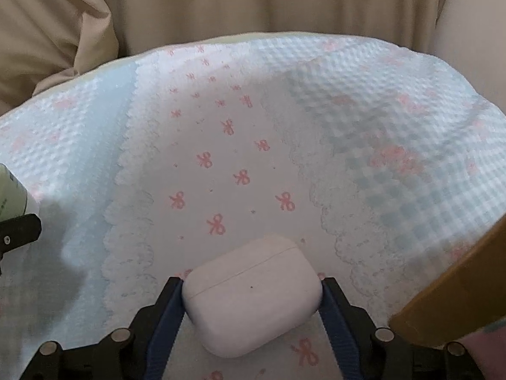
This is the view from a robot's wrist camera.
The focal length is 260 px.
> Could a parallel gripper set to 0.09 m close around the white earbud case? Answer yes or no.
Yes.
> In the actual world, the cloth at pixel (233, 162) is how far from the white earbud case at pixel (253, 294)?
About 0.116 m.
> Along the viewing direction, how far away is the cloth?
About 0.190 m.
